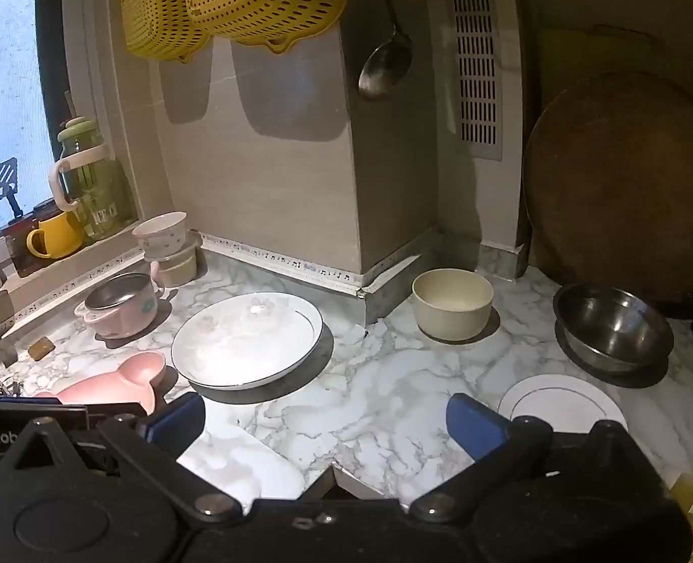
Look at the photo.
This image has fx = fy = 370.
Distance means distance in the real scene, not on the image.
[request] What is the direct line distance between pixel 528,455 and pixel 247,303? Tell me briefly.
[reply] Pixel 528,455 and pixel 247,303 sit about 0.516 meters from each other.
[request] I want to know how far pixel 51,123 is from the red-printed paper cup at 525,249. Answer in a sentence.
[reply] This image doesn't seem to have a red-printed paper cup in it.
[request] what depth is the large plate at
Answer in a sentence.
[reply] The picture puts the large plate at a depth of 0.504 meters.
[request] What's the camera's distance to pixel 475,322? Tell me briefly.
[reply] Looking through the camera, pixel 475,322 is about 0.455 meters away.
